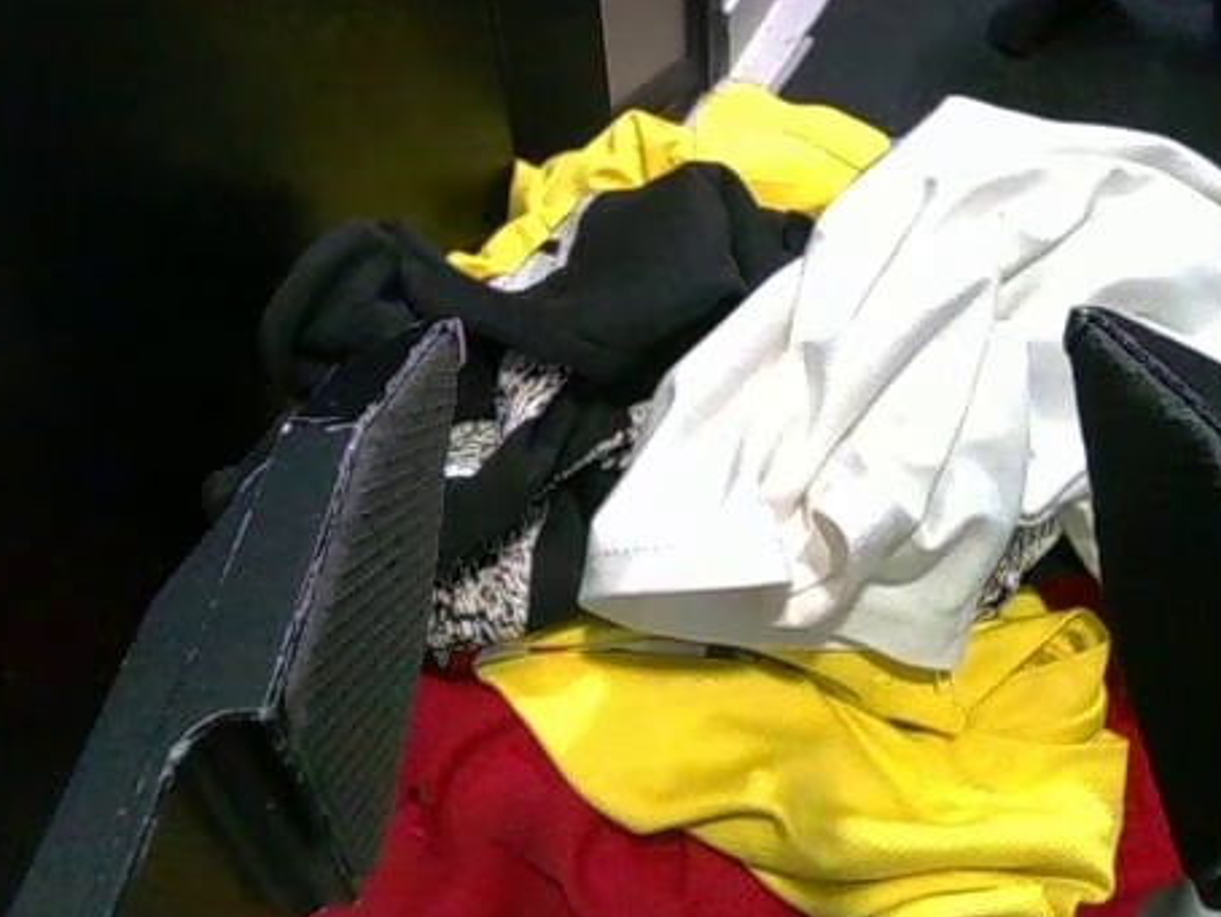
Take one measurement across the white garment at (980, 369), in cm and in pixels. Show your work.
True size ≈ 12.8 cm
Endpoints: (944, 104), (1005, 551)
Size in the image = √((1005 - 944)² + (551 - 104)²) = 451 px
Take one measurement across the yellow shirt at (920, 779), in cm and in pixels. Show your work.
True size ≈ 14.8 cm
Endpoints: (591, 802), (1125, 766)
Size in the image = √((1125 - 591)² + (802 - 766)²) = 535 px
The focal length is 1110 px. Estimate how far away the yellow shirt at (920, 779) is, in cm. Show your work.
Distance from the camera = focal length × true size / size in the image = 1110 × 14.8 / 535 = 30.7 cm
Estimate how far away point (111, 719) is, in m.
0.067
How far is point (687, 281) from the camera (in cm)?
29.3
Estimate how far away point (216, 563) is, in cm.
7.6
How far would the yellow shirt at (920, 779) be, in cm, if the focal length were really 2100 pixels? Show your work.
Distance from the camera = focal length × true size / size in the image = 2100 × 14.8 / 535 = 58.1 cm
